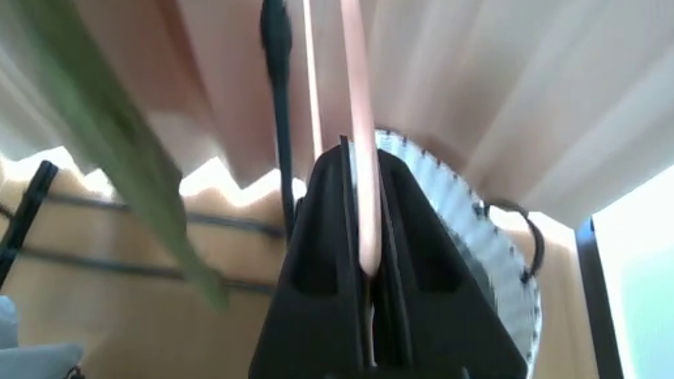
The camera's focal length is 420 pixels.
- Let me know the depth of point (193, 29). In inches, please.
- 25.8 in
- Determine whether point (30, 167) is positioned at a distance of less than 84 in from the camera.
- yes
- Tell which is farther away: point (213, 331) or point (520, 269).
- point (213, 331)
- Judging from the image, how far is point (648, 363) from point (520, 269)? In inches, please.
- 21.5 in
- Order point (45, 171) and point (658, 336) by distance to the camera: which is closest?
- point (658, 336)
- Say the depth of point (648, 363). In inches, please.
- 37.7 in
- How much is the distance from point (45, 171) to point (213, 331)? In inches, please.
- 24.7 in
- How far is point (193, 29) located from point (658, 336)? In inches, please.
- 44.4 in
